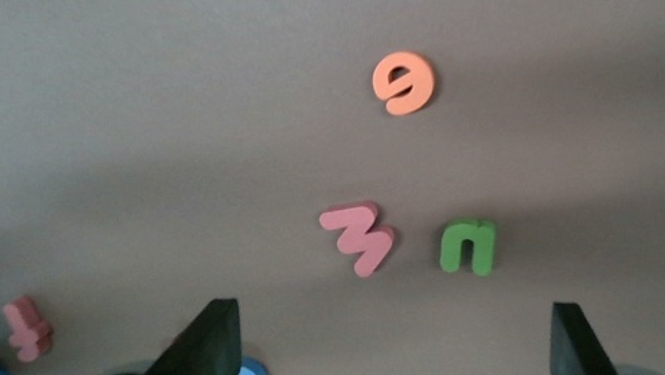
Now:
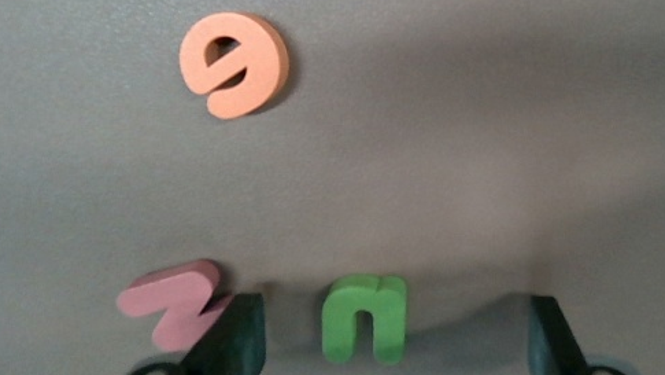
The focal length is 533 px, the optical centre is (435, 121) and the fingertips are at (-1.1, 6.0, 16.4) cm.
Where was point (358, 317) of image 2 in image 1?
[464, 243]
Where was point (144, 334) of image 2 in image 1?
[331, 243]
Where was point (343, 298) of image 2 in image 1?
[455, 231]
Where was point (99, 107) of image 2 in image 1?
[317, 103]
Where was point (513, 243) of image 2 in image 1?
[566, 205]
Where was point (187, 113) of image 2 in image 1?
[370, 109]
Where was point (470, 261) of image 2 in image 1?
[537, 214]
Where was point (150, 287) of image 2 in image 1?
[338, 213]
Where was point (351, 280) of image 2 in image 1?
[461, 220]
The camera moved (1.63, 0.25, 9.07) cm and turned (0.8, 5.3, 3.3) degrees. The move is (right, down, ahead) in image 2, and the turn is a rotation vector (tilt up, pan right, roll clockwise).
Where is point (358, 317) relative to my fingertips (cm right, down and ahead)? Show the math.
In image 1: (464, 243)
Lens distortion: small
With the camera's turn undone = (464, 243) rotated by (-0.8, -5.3, -3.3) degrees = (422, 250)
Disparity in y = 250 - 317 = -67 px
Pixels from centre = 250 - 121 = 129 px
Depth = (focal length · move down - pixels from centre · move ahead) / disparity = (533 · 0.25 - 129 · 9.07) / (-67) = (133.25 - 1170.03) / (-67) = -1036.78 / (-67) = 15.5 cm
Right of the camera = (x - centre x) · depth / focal length = (358 - 435) · 15.5 / 533 = -2.2 cm
Down from the camera = (y - centre y) · depth / focal length = (317 - 121) · 15.5 / 533 = 5.7 cm
From the fingertips = (right, down, depth) - fingertips = (-2.2, 5.7, 15.5) - (-1.1, 6.0, 16.4) = (-1.1, -0.3, -0.9) cm
Between the fingers? yes
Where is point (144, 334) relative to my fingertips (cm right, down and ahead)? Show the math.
In image 1: (331, 243)
Lens distortion: small
With the camera's turn undone = (331, 243) rotated by (-0.8, -5.3, -3.3) degrees = (286, 261)
Disparity in x = 286 - 144 = 142 px
Pixels from centre = 286 - 435 = -149 px
Depth = (focal length · move right - pixels from centre · move ahead) / disparity = (533 · 1.63 - (-149) · 9.07) / 142 = (868.79 - (-1351.43)) / 142 = 2220.22 / 142 = 15.6 cm
Right of the camera = (x - centre x) · depth / focal length = (144 - 435) · 15.6 / 533 = -8.5 cm
Down from the camera = (y - centre y) · depth / focal length = (334 - 121) · 15.6 / 533 = 6.2 cm
From the fingertips = (right, down, depth) - fingertips = (-8.5, 6.2, 15.6) - (-1.1, 6.0, 16.4) = (-7.4, 0.2, -0.8) cm
Between the fingers? no
